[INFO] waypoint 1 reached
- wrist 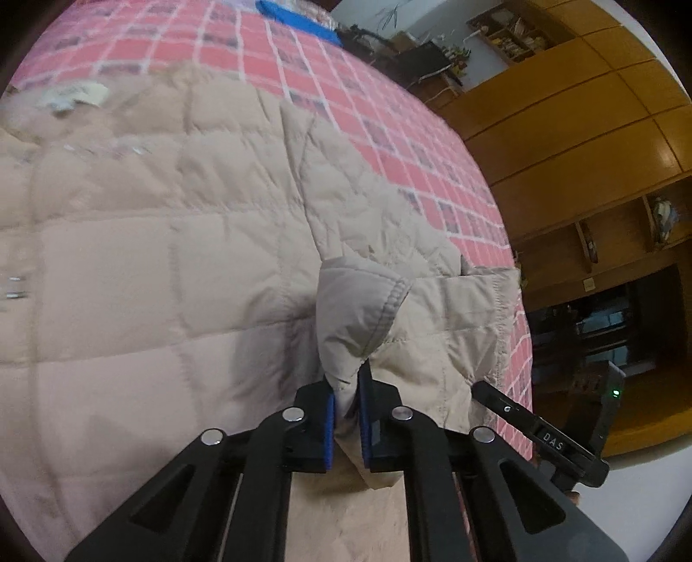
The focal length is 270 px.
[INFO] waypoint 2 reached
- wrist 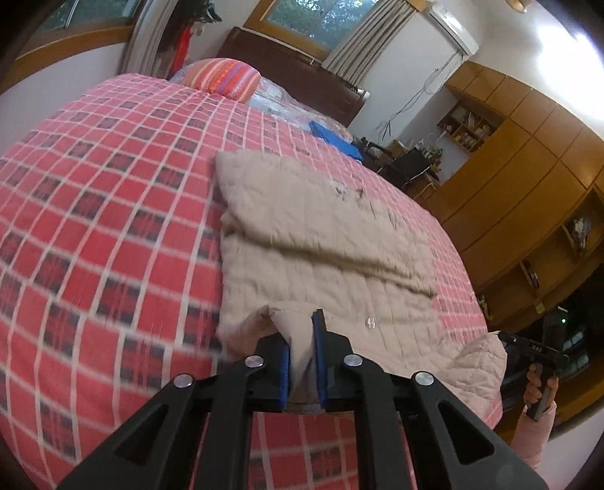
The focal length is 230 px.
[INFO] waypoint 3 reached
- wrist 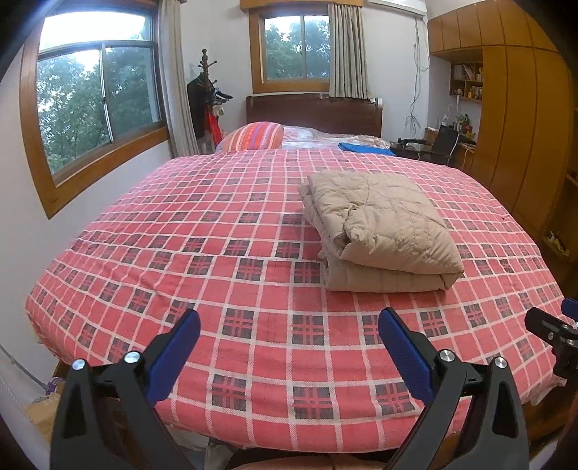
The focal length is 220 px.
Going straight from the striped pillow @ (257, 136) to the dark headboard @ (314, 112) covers 1225 millimetres.
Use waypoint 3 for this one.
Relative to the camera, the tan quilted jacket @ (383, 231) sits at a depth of 247 millimetres.
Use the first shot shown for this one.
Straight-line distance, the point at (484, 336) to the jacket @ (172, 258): 241 millimetres.
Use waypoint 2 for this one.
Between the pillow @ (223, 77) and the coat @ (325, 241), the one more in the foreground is the coat.
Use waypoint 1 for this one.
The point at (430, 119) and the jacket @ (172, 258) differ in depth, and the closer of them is the jacket @ (172, 258).
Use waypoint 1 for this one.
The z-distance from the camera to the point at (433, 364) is 188 millimetres.
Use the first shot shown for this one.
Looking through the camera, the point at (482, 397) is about 223 millimetres away.
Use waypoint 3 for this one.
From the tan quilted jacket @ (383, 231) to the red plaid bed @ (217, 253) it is 254 millimetres.
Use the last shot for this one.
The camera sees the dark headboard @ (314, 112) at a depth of 2256 millimetres.
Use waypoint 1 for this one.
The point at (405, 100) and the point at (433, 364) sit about 445 millimetres from each other.
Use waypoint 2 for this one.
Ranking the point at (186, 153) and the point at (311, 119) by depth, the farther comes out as the point at (311, 119).
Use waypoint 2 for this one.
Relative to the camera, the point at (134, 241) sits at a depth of 199 millimetres.
